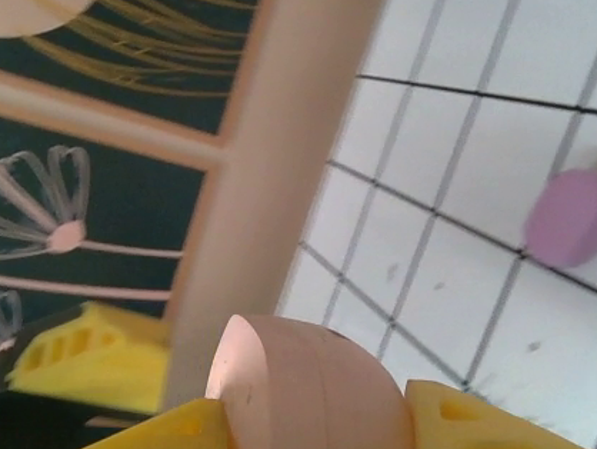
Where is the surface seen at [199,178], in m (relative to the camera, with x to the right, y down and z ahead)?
(-0.118, -0.056, 0.675)

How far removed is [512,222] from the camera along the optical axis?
387 millimetres

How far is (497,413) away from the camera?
8.0 centimetres

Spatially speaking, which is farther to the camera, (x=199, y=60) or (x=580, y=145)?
(x=199, y=60)

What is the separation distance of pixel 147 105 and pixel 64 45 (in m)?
0.103

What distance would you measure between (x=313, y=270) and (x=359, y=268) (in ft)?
0.298

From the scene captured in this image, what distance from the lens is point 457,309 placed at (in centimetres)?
41.6

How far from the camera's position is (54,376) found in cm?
19.2

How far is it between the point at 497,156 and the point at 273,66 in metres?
0.339

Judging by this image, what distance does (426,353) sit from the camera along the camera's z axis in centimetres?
43.5

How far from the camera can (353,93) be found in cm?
62.7

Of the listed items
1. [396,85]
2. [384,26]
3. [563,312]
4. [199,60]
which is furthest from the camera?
[199,60]

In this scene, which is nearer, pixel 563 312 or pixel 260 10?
pixel 563 312

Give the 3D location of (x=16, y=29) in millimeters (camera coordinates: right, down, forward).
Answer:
(-285, -197, 566)

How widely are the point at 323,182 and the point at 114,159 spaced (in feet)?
0.779

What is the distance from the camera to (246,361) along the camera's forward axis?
8.8 cm

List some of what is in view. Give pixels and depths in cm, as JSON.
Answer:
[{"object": "pink case", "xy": [304, 419], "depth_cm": 7.5}, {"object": "purple case", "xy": [573, 216], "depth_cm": 31.7}]

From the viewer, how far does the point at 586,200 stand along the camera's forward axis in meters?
0.312
